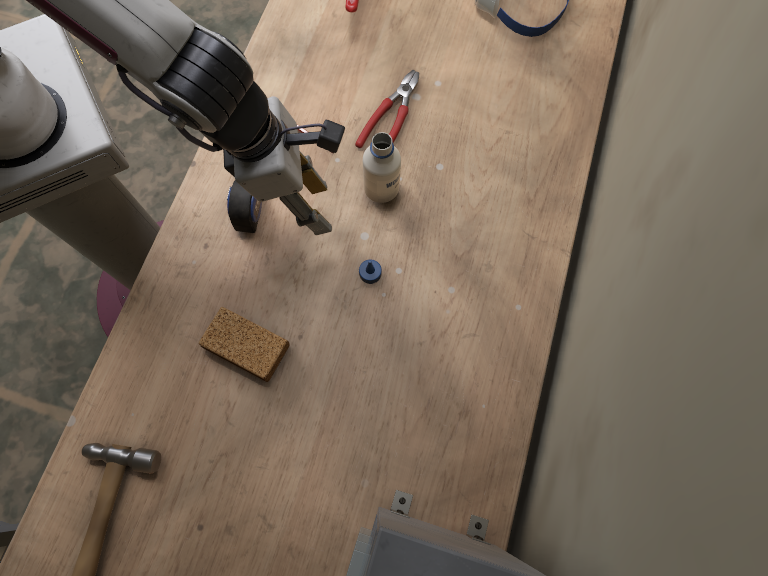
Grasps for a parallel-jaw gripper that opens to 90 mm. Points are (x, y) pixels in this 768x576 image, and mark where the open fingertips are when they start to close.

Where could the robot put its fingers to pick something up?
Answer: [[357, 158], [407, 156]]

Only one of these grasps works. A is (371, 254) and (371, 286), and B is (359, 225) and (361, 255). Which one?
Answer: A

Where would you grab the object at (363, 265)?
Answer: [[362, 255], [378, 284]]

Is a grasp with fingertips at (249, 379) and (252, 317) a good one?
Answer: Yes

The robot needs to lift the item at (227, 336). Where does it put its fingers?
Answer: [[231, 371], [261, 320]]

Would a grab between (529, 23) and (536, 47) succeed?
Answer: Yes

